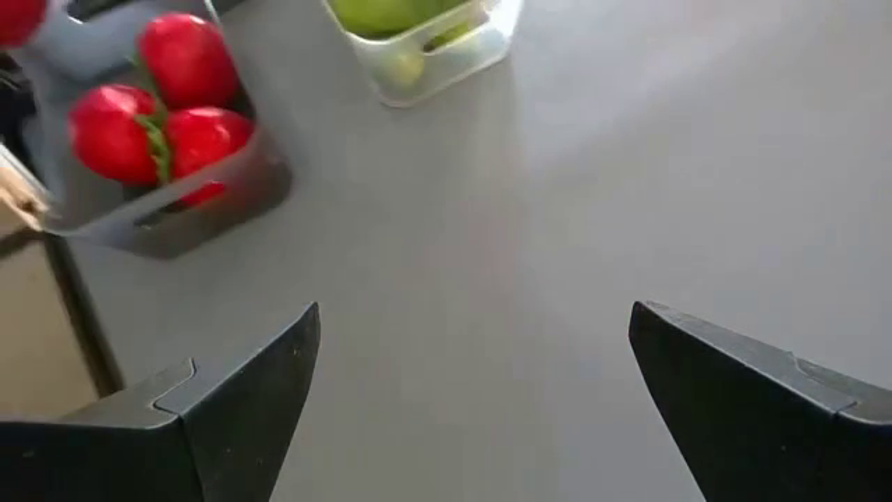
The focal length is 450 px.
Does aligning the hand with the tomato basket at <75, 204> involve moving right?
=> no
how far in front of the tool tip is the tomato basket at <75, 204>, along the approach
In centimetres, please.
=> 21.3 cm
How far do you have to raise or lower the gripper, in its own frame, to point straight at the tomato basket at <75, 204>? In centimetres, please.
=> 2.4 cm down
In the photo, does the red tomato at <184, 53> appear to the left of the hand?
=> yes
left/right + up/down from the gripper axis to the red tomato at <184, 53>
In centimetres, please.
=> 19.5 cm left; 7.6 cm up
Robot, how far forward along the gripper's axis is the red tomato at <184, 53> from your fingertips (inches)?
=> 9.7 in
